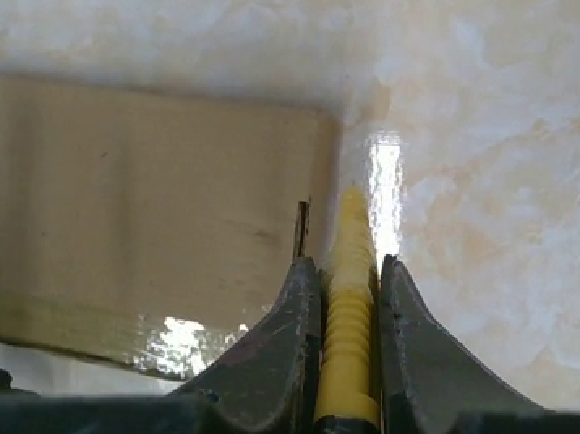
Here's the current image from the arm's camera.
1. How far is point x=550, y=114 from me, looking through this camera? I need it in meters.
roughly 0.281 m
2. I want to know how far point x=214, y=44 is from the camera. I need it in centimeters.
roughly 32.5 cm
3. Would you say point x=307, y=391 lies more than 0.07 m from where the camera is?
yep
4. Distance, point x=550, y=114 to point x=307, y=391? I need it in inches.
roughly 9.3 in
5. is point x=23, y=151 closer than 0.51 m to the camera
yep
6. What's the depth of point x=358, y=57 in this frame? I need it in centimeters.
roughly 30.4 cm
